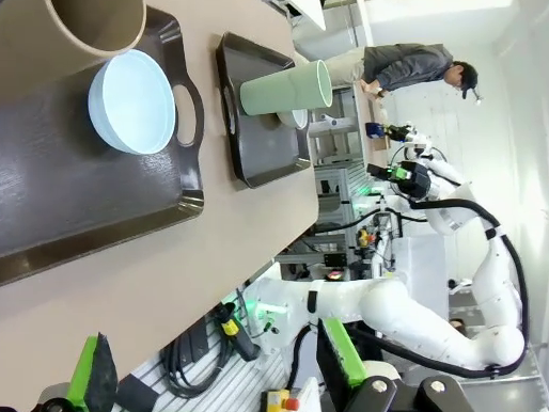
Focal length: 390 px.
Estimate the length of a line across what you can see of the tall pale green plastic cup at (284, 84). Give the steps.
Actual span ≈ 7.2 cm
Edges: (283, 71), (288, 110)
Apparent span = sqrt((288 - 283)^2 + (110 - 71)^2) = 39 px
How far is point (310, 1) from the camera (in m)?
1.342
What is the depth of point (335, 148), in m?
4.359
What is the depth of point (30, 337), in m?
0.311
